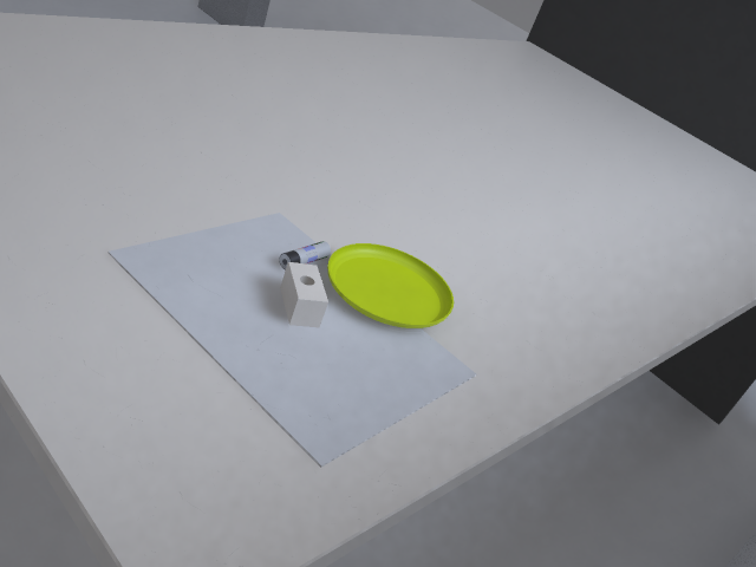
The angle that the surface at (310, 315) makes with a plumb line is 0°.
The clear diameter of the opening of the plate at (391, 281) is 159mm.
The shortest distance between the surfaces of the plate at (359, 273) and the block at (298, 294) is 25mm.
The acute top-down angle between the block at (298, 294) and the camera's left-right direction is 75°.
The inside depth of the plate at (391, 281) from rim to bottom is 13mm.
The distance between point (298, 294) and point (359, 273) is 152mm.
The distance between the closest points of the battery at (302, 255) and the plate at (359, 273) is 6mm.
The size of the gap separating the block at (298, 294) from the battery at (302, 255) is 30mm.
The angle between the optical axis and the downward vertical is 58°.
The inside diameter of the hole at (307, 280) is 17mm.
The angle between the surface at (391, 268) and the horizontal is 0°.
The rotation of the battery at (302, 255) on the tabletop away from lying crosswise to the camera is 49°.
